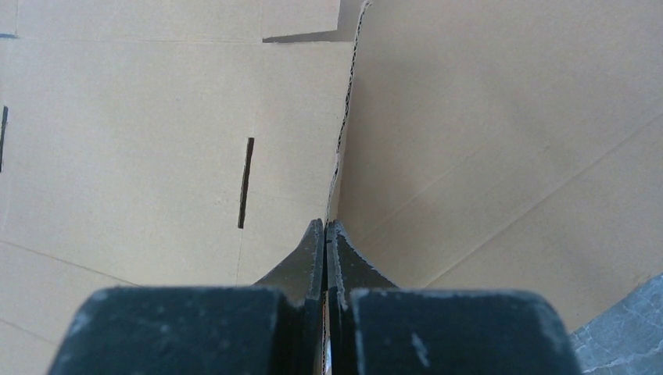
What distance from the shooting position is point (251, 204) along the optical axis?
231 millimetres

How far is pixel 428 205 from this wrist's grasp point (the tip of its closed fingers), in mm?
80

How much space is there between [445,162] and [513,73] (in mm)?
70

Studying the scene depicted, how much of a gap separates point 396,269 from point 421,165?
65 mm

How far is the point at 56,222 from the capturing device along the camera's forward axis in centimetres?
28.2

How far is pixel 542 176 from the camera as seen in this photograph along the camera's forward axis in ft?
0.62

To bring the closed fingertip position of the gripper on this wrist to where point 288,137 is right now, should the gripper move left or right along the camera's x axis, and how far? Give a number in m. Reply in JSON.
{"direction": "left", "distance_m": 0.027}

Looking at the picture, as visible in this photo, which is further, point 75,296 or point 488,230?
point 75,296

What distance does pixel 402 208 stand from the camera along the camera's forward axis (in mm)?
206

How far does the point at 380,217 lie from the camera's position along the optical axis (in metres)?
0.21

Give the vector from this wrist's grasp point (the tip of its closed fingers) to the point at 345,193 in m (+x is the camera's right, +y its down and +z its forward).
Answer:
(0.011, -0.014, 0.068)

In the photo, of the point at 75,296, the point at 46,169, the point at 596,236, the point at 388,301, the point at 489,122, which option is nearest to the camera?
the point at 388,301

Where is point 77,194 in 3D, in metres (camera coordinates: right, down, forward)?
(-0.212, 0.005, 0.280)

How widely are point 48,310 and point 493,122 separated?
357 mm

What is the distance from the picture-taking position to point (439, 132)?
0.21 metres

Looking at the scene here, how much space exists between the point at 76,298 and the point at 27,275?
0.194ft

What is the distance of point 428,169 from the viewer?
8.16 inches

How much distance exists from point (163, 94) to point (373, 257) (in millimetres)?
207

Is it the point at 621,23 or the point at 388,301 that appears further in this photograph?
the point at 621,23

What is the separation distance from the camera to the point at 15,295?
280 millimetres

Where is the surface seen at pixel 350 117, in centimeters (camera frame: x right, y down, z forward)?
(1.4, -4.8, 22.8)

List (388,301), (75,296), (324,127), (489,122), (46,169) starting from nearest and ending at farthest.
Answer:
(388,301) < (489,122) < (324,127) < (75,296) < (46,169)

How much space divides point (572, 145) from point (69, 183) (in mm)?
372

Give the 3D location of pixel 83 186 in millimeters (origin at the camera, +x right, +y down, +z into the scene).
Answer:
(-206, -2, 280)

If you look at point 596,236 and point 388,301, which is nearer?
point 388,301

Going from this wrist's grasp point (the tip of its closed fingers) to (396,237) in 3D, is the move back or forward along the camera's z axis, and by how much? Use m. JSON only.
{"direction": "forward", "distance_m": 0.053}

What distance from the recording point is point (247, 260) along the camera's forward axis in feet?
0.74
